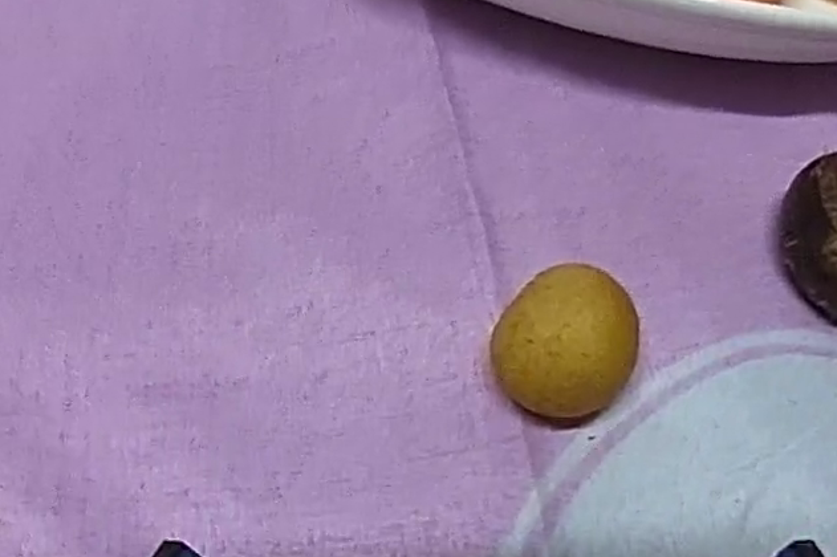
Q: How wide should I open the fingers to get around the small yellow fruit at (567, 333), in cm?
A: 2.4 cm
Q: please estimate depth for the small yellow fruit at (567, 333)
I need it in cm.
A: 13.6 cm
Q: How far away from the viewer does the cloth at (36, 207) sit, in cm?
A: 16.6 cm
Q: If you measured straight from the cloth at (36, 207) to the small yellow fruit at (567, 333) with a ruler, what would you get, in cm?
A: 12.4 cm
